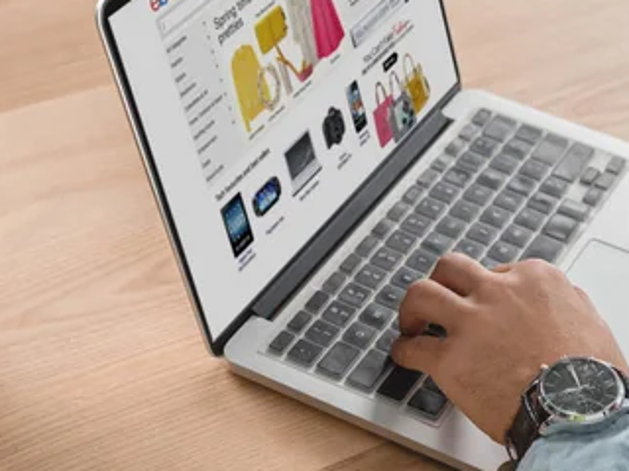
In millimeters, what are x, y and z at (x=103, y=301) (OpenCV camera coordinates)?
(-152, 48, 989)

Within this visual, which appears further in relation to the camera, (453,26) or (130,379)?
(453,26)

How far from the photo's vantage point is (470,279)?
0.92m

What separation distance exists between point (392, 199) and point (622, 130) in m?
0.25

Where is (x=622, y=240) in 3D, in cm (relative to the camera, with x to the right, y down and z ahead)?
(23, 0, 101)

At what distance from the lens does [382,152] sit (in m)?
1.04

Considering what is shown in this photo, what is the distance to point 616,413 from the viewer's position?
2.68 feet

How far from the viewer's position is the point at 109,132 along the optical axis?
44.6 inches

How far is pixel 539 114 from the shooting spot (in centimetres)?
112

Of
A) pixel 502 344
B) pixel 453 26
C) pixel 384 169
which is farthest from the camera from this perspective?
pixel 453 26

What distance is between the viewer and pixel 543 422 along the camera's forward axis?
816 millimetres

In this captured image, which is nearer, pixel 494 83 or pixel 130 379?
pixel 130 379

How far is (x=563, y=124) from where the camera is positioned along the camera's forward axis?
111 centimetres

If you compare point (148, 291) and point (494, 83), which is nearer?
point (148, 291)

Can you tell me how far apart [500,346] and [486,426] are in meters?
0.05

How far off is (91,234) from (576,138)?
0.40 meters

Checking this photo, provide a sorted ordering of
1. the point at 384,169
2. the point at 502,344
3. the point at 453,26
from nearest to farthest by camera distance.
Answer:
the point at 502,344 < the point at 384,169 < the point at 453,26

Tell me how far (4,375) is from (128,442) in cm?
10

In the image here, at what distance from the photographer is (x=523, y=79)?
120 cm

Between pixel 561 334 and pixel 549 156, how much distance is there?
24 centimetres

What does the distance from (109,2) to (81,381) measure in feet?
0.90

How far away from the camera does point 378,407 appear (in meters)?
0.89

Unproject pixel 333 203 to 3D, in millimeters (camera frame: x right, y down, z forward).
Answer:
(14, -24, 992)
